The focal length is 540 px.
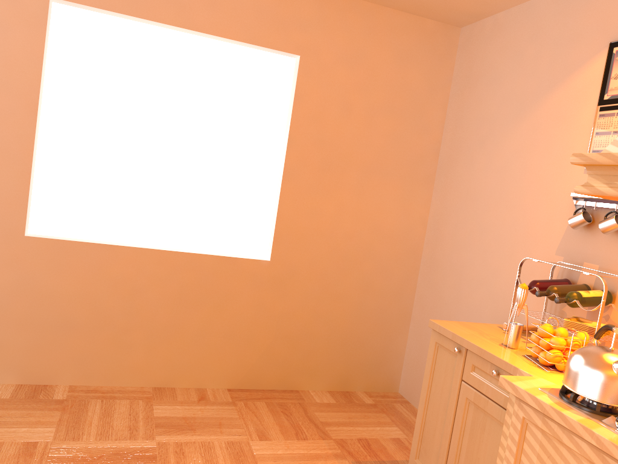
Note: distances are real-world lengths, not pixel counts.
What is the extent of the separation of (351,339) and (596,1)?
2529 mm

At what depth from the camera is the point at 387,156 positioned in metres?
3.76

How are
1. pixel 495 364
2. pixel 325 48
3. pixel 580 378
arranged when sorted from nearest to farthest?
pixel 580 378
pixel 495 364
pixel 325 48

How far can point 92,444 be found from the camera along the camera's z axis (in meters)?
2.68

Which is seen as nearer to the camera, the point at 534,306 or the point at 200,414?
the point at 534,306

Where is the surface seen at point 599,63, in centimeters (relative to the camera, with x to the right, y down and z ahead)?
(142, -82, 261)

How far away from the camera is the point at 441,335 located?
2557 millimetres

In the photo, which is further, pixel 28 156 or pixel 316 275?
pixel 316 275

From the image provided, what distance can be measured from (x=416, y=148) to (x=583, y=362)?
2366mm

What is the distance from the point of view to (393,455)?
9.96 feet

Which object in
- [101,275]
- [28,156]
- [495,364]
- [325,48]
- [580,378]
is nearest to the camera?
[580,378]

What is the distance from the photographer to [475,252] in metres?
3.36

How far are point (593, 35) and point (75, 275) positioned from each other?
10.3ft

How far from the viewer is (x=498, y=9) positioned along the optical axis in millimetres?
3353

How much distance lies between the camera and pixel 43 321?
3.21m

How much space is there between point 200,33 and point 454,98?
1788 millimetres

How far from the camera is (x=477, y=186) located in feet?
11.2

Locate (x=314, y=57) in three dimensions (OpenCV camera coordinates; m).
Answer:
(0.04, -1.14, 3.51)

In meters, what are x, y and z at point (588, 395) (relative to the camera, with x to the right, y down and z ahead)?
(0.86, 0.50, 1.65)

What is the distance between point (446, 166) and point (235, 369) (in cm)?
203

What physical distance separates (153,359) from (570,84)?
2.91 metres

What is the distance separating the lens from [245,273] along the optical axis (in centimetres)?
355

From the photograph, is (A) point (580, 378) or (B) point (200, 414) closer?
(A) point (580, 378)
